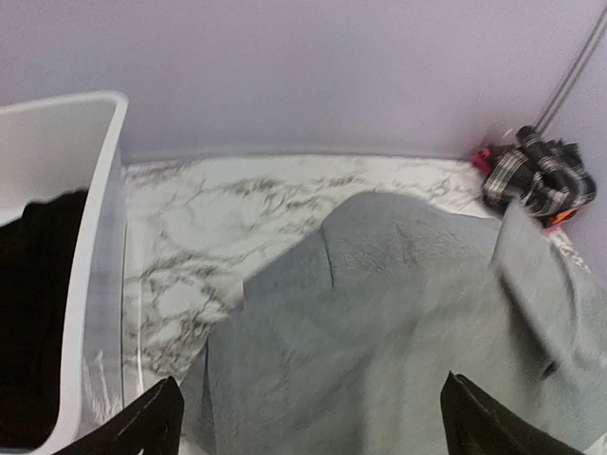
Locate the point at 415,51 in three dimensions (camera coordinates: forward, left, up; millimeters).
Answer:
(469, -183, 314)

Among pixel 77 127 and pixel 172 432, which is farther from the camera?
pixel 77 127

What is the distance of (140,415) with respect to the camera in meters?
0.068

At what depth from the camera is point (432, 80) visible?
1.719 feet

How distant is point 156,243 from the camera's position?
37.1 cm

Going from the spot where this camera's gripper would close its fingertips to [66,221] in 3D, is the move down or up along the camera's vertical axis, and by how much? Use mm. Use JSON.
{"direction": "up", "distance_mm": 66}

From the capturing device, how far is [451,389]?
0.284ft

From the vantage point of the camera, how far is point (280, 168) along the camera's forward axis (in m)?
0.514

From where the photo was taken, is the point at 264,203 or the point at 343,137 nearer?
the point at 264,203

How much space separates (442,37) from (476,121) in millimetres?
253

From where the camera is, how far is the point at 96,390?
0.177m

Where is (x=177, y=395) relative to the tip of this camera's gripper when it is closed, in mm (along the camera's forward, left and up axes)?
(-1, 45, -1)

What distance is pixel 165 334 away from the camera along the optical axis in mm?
304

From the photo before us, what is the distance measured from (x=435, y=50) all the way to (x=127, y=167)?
558mm

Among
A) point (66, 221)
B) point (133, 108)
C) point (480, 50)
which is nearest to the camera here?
point (66, 221)

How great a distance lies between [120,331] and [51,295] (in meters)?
0.090

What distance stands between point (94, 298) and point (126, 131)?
1.103ft

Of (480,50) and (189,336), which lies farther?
(480,50)

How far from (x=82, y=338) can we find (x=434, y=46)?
61.2 centimetres

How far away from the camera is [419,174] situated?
60.1cm

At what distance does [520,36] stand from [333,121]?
1.467 ft

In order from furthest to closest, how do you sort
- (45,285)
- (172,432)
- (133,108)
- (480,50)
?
(480,50) > (133,108) > (45,285) > (172,432)

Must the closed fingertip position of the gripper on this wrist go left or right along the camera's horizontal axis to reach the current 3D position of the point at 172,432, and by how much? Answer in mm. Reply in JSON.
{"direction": "left", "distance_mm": 45}

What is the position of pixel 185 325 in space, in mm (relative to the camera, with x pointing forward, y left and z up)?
(316, 133, -98)

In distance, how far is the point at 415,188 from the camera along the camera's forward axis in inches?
22.41

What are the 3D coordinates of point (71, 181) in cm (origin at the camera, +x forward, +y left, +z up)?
(31.4, 29.1, 6.4)

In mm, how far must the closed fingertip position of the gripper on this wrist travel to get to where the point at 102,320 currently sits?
220
